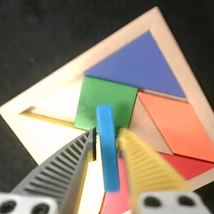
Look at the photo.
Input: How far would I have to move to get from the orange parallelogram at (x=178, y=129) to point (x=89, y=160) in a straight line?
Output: Close to 6.2 cm.
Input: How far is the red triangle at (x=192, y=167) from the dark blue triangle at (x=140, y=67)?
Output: Approximately 7.8 cm.
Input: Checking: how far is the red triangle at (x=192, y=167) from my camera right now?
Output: 14.1 cm, roughly.
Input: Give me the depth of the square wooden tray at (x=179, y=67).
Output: It's roughly 12.8 cm from the lens.
